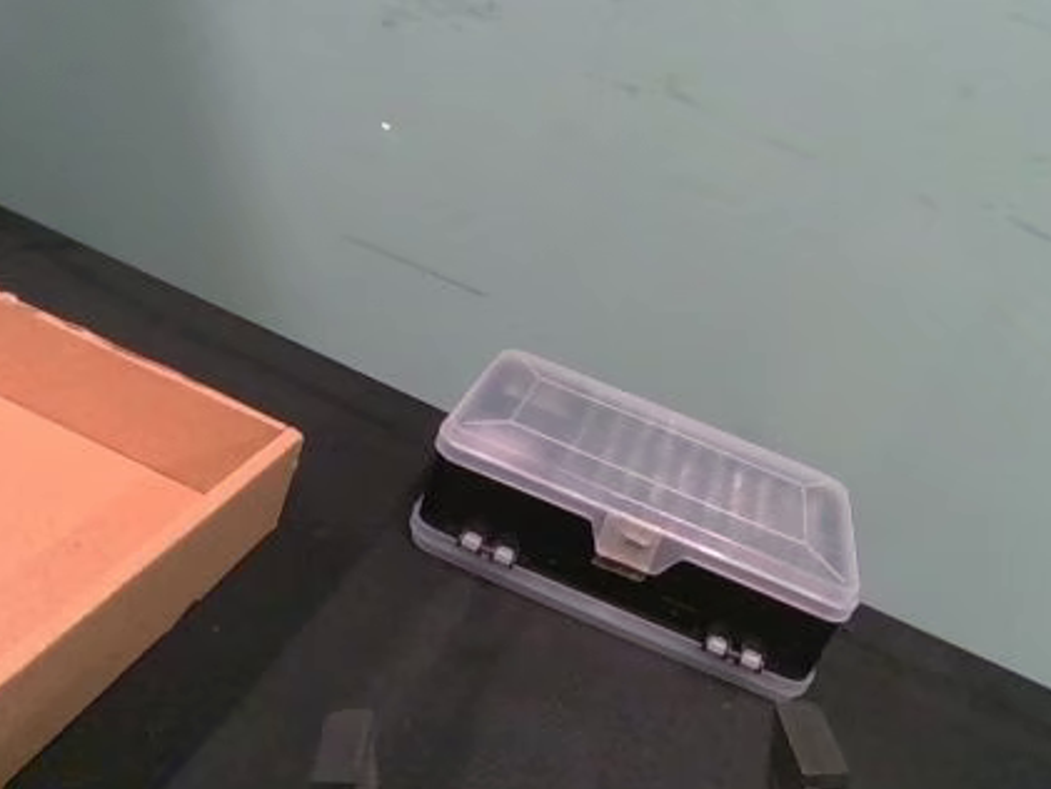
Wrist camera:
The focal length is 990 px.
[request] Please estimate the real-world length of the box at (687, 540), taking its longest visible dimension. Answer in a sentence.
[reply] I'd say 6.0 in.
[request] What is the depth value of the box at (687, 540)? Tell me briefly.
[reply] Estimated at 13.1 in.
